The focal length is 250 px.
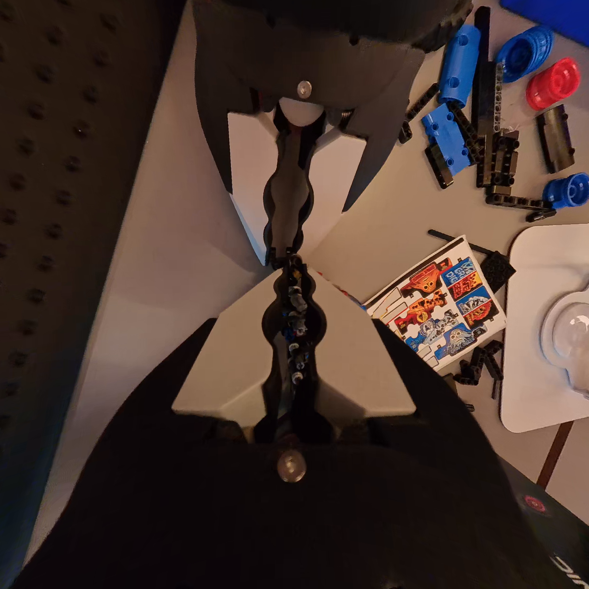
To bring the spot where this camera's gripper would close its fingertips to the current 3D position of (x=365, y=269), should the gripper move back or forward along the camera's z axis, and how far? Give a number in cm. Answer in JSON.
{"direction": "forward", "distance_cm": 6.9}

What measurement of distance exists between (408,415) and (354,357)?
2.2cm

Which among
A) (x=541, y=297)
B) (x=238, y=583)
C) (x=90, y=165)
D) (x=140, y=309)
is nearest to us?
(x=238, y=583)

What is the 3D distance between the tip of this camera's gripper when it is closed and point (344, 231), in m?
0.084

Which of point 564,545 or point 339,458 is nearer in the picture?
point 339,458

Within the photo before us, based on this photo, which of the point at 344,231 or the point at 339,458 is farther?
the point at 344,231

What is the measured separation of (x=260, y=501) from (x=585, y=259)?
0.393 meters

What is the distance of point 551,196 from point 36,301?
43.6 centimetres

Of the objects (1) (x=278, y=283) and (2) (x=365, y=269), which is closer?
(1) (x=278, y=283)

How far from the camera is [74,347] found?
0.573 feet

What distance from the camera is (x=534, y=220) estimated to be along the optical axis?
0.243 meters

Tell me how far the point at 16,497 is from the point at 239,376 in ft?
0.778

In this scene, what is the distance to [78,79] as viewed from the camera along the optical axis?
0.147 m

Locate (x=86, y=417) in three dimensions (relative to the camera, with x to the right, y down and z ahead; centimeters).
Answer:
(-16.0, 9.5, 19.0)

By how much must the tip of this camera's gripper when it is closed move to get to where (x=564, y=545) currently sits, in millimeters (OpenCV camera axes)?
(185, 187, 17)

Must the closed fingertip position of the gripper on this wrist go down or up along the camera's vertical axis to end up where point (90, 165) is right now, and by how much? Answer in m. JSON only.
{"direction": "up", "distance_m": 0.066}

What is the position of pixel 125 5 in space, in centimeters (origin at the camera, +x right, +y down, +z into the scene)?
(-10.1, -17.2, 14.7)

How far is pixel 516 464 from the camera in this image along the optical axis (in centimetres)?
28.9

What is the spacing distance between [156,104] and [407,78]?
0.547ft

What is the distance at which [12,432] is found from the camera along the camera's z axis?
164 mm

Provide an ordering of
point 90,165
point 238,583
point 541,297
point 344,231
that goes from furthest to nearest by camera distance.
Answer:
1. point 541,297
2. point 344,231
3. point 90,165
4. point 238,583

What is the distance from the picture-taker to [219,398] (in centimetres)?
6.6

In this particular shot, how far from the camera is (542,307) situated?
26.2 centimetres

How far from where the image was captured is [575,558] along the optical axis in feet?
0.533

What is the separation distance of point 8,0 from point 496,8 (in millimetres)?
351

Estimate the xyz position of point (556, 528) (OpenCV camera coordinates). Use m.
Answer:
(0.191, 0.171, 0.181)

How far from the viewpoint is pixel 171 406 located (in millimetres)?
64
